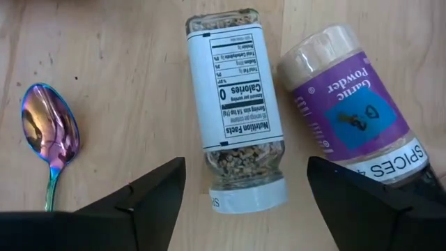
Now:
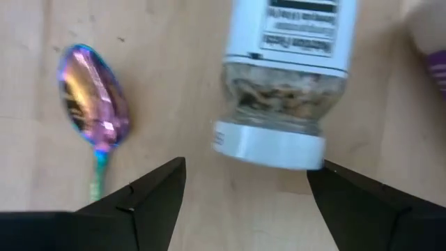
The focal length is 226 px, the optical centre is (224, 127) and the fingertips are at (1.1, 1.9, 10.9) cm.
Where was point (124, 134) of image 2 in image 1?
[76, 152]
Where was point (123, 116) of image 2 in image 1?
[75, 138]
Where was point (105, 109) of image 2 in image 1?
[59, 133]
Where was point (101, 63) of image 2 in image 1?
[57, 98]
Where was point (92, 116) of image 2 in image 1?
[48, 138]
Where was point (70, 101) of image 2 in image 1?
[29, 126]
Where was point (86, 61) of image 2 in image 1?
[43, 96]
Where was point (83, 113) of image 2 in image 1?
[40, 136]
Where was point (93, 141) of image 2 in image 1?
[48, 158]
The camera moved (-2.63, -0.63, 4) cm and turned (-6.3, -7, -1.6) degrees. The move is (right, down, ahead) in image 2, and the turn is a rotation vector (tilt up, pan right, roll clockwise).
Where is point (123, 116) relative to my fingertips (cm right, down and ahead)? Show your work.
Same point in image 1: (75, 138)
Lens distortion: small, but the point shifts too little to triangulate reliably
Depth by eye: about 11.4 cm
Right of the camera = (x - centre x) * depth / focal length = (123 - 224) * 11.4 / 226 = -5.1 cm
Down from the camera = (y - centre y) * depth / focal length = (116 - 127) * 11.4 / 226 = -0.6 cm
From the fingertips = (right, down, depth) - fingertips = (-5.1, -0.6, 11.4) - (1.1, 1.9, 10.9) = (-6.2, -2.5, 0.5) cm
Between the fingers? no
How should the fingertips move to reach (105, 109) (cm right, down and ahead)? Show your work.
Same point in image 1: (59, 133)
Lens distortion: small
Corrected for the turn = (59, 133) rotated by (6.3, 7, 1.6) degrees = (98, 105)
Shift in x = 98 - 105 = -7 px, too small to triangulate
Depth by eye: about 11.0 cm
Right of the camera = (x - centre x) * depth / focal length = (105 - 224) * 11.0 / 226 = -5.8 cm
Down from the camera = (y - centre y) * depth / focal length = (109 - 127) * 11.0 / 226 = -0.9 cm
From the fingertips = (right, down, depth) - fingertips = (-5.8, -0.9, 11.0) - (1.1, 1.9, 10.9) = (-6.9, -2.8, 0.1) cm
Between the fingers? no
